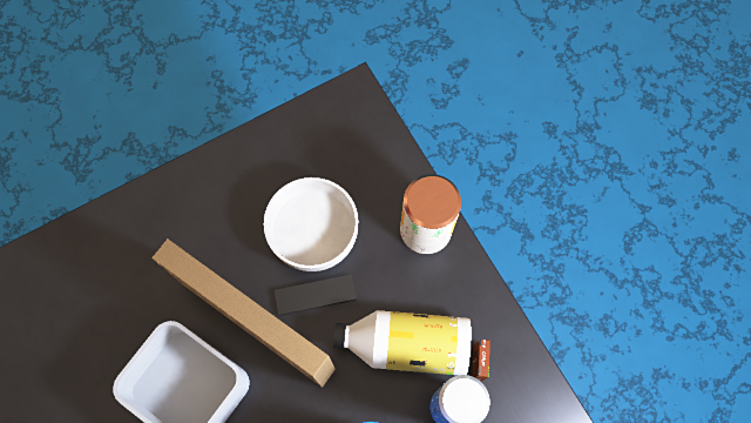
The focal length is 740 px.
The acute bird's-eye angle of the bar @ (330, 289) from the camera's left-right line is 12 deg.
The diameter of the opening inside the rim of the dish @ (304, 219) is 11 centimetres.
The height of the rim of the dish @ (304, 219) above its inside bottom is 3 centimetres.
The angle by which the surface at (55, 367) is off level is 0 deg.
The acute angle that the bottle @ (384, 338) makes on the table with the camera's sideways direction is 5 deg.
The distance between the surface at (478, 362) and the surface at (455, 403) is 11 centimetres.
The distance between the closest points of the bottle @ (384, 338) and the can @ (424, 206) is 8 centimetres.
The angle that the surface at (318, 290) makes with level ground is 0 deg.
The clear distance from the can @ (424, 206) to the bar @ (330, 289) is 8 centimetres.
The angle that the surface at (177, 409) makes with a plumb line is 90 deg.
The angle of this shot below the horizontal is 72 deg.
